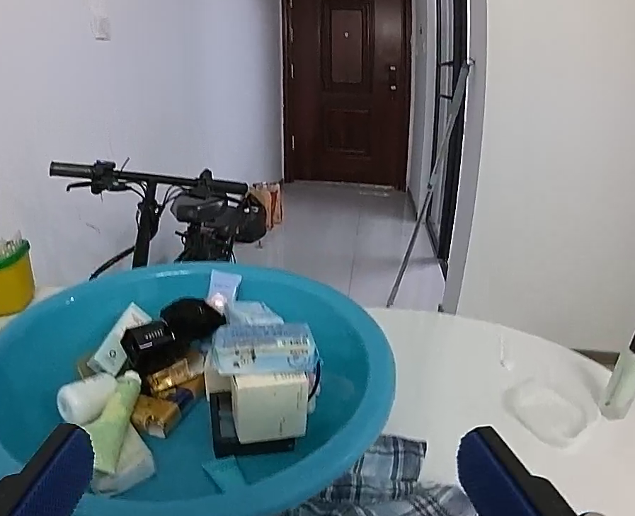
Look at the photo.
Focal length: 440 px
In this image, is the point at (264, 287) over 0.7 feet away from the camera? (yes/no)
yes
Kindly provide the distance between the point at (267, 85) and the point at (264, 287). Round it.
11 feet
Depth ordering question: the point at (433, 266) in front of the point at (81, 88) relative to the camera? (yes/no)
no
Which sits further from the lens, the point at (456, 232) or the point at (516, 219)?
the point at (456, 232)
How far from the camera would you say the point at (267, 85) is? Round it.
11 feet
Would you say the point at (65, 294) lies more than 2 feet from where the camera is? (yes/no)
no
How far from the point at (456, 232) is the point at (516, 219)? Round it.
1 foot
